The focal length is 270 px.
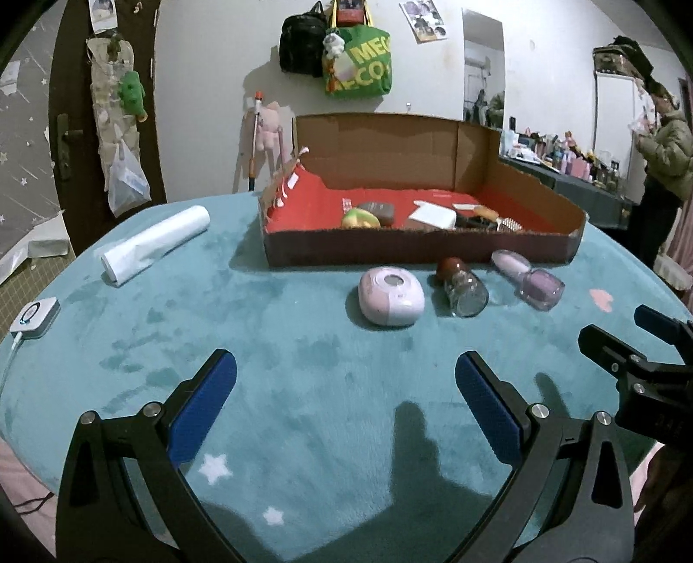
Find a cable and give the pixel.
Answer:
[16,340]

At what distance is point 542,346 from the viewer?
5.89 inches

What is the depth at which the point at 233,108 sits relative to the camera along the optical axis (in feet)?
3.621

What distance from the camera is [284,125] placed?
46.76 inches

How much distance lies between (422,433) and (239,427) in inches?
3.57

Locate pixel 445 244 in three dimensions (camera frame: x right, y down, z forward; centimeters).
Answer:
(9.0, -2.8, 22.4)

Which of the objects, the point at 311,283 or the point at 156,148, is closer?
the point at 311,283

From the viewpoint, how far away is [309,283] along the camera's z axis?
0.722ft

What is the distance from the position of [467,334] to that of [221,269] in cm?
22.0

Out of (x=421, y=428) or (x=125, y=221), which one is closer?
(x=421, y=428)

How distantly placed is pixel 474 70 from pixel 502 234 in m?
1.518

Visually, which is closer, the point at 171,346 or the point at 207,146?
the point at 171,346

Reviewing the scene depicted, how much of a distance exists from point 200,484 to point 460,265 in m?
0.225

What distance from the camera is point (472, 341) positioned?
162 mm

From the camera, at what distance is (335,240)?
0.220m

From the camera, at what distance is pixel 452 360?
0.149 meters

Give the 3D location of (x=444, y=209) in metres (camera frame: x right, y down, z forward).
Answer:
(0.116, -0.077, 0.289)

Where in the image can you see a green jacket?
(662, 142)

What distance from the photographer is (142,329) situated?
16.4cm
